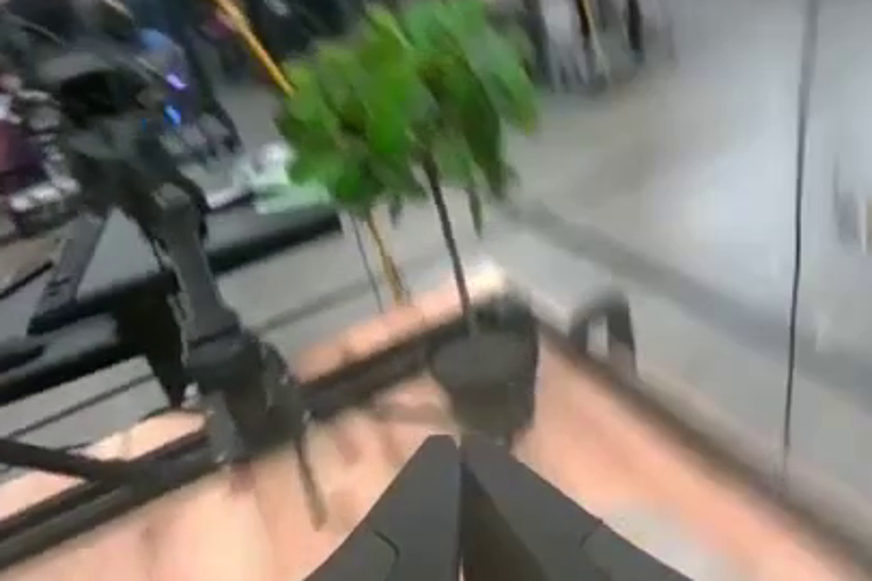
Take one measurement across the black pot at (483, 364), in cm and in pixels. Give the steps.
Real size ≈ 10.2 cm
Edges: (431, 374), (535, 374)
Size in the image = 535 - 431 = 104 px
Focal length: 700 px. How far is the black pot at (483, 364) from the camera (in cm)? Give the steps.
Distance from the camera = focal length · real size / size in the image = 700 · 10.2 / 104 = 68.7 cm
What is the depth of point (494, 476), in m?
0.089
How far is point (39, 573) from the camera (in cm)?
75.8
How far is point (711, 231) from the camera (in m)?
2.714
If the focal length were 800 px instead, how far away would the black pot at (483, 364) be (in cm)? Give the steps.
Distance from the camera = focal length · real size / size in the image = 800 · 10.2 / 104 = 78.5 cm
